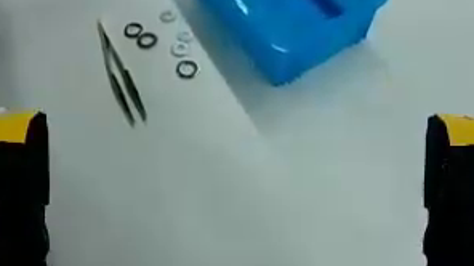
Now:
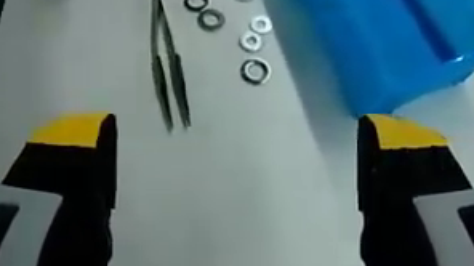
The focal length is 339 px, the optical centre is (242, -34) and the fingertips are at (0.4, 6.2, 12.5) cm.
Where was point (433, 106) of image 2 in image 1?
[343, 63]
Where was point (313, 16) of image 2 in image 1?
[223, 19]
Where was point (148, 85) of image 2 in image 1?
[110, 97]
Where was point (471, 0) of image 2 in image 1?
out of view
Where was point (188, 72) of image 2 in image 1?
[137, 81]
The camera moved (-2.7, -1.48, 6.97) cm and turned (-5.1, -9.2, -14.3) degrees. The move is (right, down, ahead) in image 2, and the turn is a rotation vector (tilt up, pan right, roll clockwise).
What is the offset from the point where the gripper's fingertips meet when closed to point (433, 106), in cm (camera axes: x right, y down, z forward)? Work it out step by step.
In image 1: (343, 63)
Lens distortion: too large to triangulate
Depth by eye ≈ 19.5 cm
Right of the camera ≈ 13.3 cm
Down from the camera ≈ 9.8 cm
From the fingertips = (right, down, depth) - fingertips = (13.3, 9.8, 19.5) - (0.4, 6.2, 12.5) = (12.9, 3.6, 7.0) cm
Between the fingers? no
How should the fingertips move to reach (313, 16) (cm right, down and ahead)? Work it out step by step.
In image 1: (223, 19)
Lens distortion: small
Without the rotation = (223, 19) rotated by (5.1, 9.2, 14.3) degrees = (268, -11)
Parallax in x = 268 - 313 = -45 px
Pixels from centre = 268 - 242 = 26 px
Depth = (focal length · move right - pixels from centre · move ahead) / parallax = (339 · (-2.7) - 26 · 6.97) / (-45) = (-915.3 - 181.22) / (-45) = -1096.52 / (-45) = 24.4 cm
Right of the camera = (x - centre x) · depth / focal length = (313 - 242) · 24.4 / 339 = 5.1 cm
Down from the camera = (y - centre y) · depth / focal length = (16 - (-34)) · 24.4 / 339 = 3.6 cm
From the fingertips = (right, down, depth) - fingertips = (5.1, 3.6, 24.4) - (0.4, 6.2, 12.5) = (4.7, -2.6, 11.9) cm
Between the fingers? no
